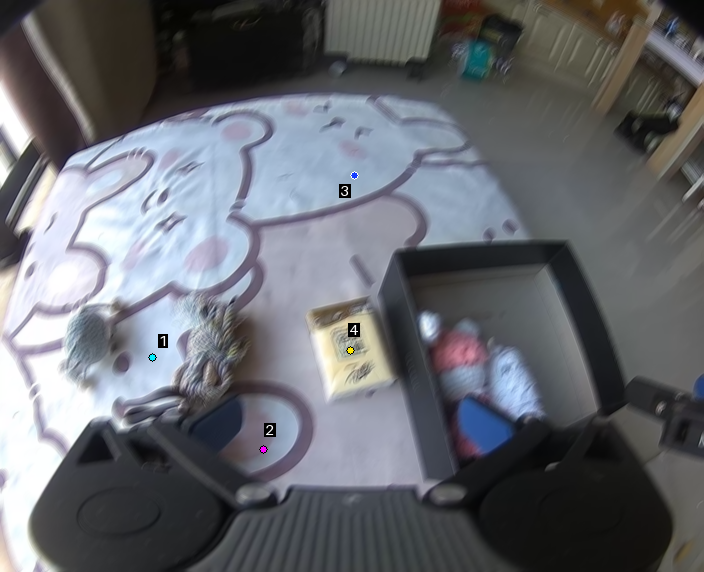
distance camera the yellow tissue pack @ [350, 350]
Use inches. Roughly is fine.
It's about 10 in away.

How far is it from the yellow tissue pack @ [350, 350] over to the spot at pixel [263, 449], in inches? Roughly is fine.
4 in

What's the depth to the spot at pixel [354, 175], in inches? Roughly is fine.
Its depth is about 15 in.

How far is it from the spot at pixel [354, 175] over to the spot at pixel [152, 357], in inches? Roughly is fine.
It comes to 12 in.

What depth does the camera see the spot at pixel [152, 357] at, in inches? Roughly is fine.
10 in from the camera.

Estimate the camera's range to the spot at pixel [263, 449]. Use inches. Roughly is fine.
Maybe 10 in.

